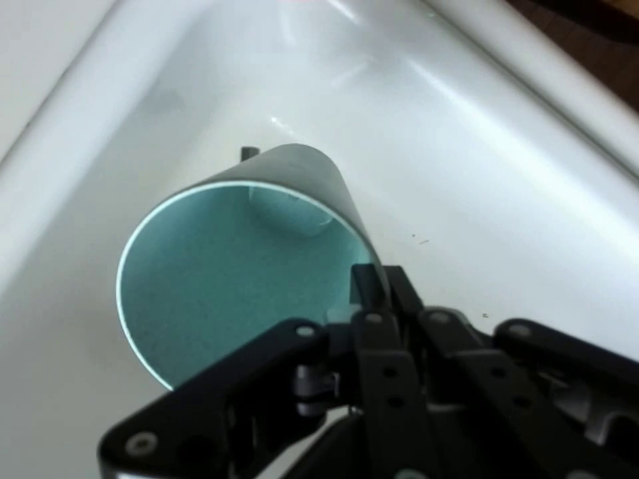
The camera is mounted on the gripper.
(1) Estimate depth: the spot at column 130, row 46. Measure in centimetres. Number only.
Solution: 30
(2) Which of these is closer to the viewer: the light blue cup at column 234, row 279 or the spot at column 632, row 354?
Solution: light blue cup at column 234, row 279
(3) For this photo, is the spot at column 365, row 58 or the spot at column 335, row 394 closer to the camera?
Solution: spot at column 335, row 394
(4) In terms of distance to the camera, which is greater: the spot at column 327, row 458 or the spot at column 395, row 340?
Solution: spot at column 395, row 340
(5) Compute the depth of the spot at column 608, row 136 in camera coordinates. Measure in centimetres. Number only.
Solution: 36
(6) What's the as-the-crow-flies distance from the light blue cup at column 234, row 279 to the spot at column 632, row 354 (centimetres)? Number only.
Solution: 55
